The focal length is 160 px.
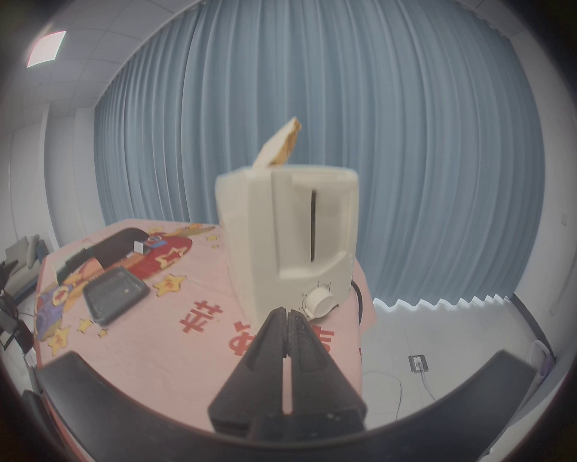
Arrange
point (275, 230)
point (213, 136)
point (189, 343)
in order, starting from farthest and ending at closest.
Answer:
1. point (213, 136)
2. point (189, 343)
3. point (275, 230)

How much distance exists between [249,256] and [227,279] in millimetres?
158

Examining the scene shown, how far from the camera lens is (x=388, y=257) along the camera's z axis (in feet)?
2.962

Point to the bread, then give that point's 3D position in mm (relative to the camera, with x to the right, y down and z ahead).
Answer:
[277, 145], at (-12, -97, 162)

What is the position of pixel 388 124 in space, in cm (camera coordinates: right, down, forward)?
(52.5, -56.1, 63.5)

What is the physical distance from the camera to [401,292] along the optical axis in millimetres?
948

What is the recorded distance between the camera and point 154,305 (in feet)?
0.559

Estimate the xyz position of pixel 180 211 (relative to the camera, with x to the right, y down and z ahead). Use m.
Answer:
(-0.925, -0.167, 1.179)

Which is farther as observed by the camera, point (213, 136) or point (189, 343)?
point (213, 136)

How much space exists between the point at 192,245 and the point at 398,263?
3.691 feet

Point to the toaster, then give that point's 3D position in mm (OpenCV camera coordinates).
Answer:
[294, 235], at (4, 3, 116)

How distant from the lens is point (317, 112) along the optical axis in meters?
0.705

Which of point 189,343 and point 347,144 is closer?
point 189,343

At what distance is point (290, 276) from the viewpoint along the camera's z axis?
0.124 meters

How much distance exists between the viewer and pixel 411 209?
0.752 m

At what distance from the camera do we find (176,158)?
98.4 cm

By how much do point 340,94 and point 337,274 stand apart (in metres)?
0.945

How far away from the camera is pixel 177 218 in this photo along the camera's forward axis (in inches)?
47.99

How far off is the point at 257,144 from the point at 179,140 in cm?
69.3
